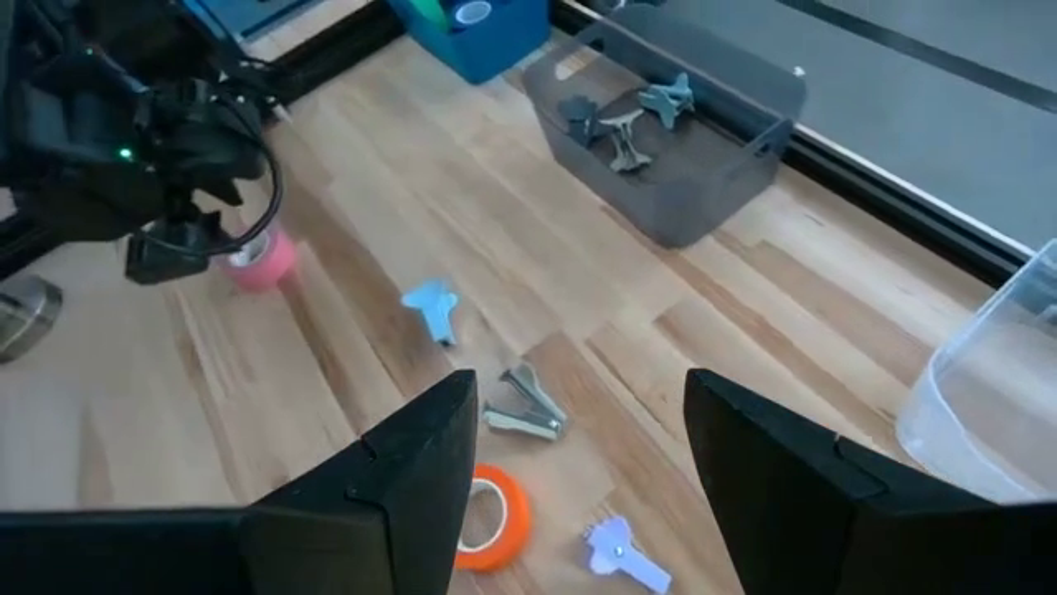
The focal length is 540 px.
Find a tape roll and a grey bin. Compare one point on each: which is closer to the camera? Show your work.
Tape roll: pixel (258, 265), depth ~ 48.5 cm
Grey bin: pixel (677, 197), depth ~ 37.1 cm
Comparison: 37.1 < 48.5
Answer: grey bin
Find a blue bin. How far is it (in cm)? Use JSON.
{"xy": [483, 48], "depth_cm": 56.2}
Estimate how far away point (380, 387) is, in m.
0.42
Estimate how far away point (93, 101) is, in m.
0.31
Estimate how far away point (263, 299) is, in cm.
49.5
